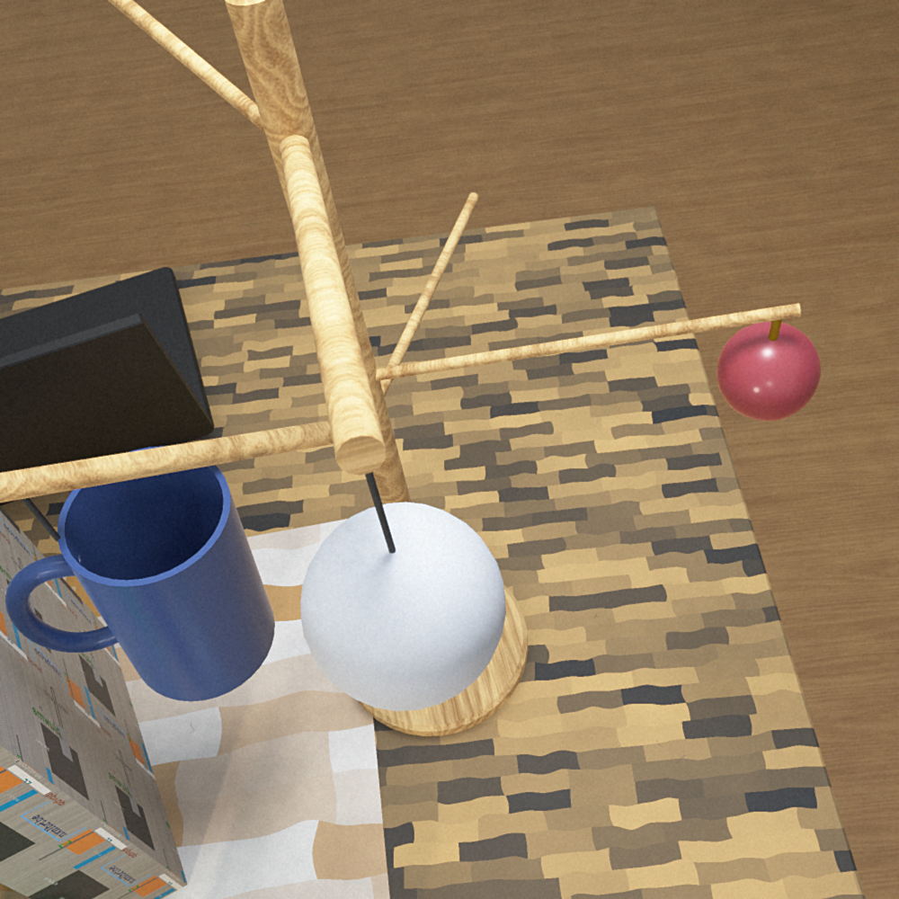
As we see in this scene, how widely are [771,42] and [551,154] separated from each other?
0.63m

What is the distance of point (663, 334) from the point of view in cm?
39.1

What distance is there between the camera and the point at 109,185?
2137 millimetres

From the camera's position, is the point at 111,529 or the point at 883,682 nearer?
the point at 111,529

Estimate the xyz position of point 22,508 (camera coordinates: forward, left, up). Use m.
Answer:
(0.767, 0.347, -0.048)

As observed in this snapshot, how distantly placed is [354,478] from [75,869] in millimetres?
343

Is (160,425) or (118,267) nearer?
(160,425)

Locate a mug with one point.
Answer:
(174, 611)

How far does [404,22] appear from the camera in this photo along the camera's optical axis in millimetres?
2434

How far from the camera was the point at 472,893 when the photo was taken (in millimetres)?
552

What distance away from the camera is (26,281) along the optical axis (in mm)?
1959

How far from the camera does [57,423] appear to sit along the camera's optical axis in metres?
0.68

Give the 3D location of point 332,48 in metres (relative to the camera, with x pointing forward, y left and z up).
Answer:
(2.395, 0.298, 1.019)

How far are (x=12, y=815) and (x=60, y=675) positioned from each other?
98 mm

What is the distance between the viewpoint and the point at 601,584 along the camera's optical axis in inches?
26.18

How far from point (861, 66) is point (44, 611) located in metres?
2.14

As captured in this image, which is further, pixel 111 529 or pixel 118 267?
pixel 118 267

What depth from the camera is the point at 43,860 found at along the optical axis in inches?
18.52
